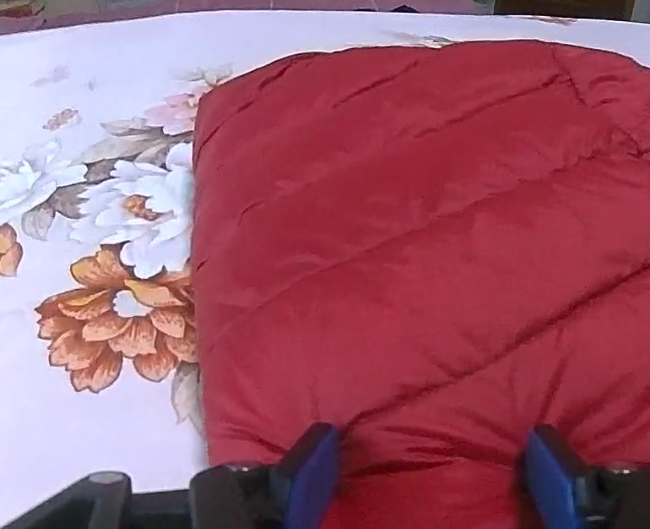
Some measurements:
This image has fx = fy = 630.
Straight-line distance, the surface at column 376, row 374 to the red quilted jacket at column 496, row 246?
5.2cm
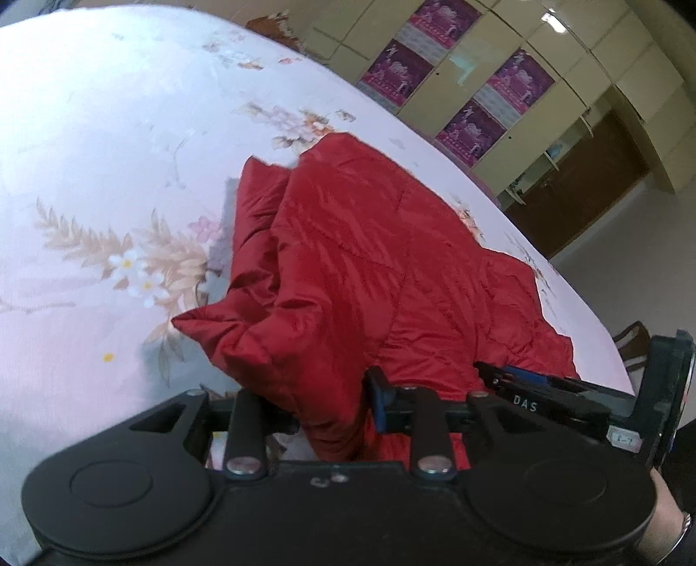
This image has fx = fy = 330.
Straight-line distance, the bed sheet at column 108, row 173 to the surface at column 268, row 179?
11.4cm
